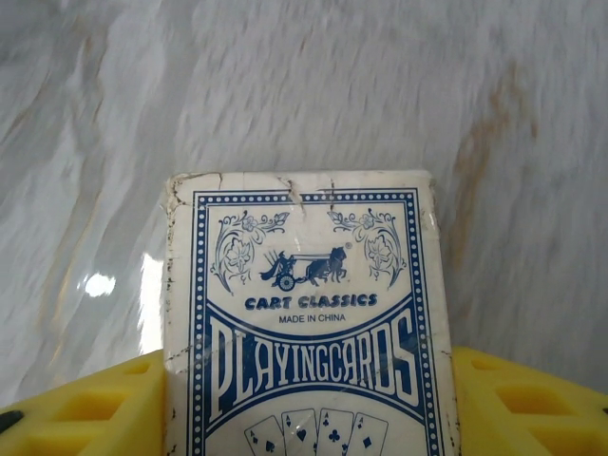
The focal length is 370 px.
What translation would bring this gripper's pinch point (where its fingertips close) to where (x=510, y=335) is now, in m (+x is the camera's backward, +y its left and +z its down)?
(-0.011, -0.057, -0.005)

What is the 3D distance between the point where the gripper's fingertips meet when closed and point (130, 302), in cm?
5.5

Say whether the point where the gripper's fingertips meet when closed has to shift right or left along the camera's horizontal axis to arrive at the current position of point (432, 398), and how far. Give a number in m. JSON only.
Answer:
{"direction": "right", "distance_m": 0.026}

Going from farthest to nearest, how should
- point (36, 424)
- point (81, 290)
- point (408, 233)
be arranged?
point (81, 290) → point (408, 233) → point (36, 424)

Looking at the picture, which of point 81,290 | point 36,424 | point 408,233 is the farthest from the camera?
point 81,290

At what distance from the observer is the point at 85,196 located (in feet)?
0.372

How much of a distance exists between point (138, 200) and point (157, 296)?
3.0 cm

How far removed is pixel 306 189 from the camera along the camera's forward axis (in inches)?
3.50

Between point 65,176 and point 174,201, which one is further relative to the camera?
point 65,176

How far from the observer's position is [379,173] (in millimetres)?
91

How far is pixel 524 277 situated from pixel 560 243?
0.051ft

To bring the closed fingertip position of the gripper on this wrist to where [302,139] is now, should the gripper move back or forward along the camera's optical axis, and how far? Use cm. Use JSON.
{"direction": "forward", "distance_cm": 2.3}

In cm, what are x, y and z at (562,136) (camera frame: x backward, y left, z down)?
(-11.6, -8.1, -2.9)

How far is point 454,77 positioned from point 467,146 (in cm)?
2.4

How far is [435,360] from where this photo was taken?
0.080 m

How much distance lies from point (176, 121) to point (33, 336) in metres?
0.076

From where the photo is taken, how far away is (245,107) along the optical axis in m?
0.119

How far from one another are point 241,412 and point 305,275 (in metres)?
0.031

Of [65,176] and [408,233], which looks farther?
[65,176]

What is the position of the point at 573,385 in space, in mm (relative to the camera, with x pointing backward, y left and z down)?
(-70, -51, 30)

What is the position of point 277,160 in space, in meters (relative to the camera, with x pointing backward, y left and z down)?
(-0.115, 0.008, -0.021)

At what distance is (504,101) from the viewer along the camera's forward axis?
11.8 cm

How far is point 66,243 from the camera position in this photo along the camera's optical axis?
4.36 inches

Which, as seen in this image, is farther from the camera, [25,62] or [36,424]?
[25,62]

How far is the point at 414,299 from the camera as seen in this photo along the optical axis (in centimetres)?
8.3

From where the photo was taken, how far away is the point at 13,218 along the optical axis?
0.112 meters
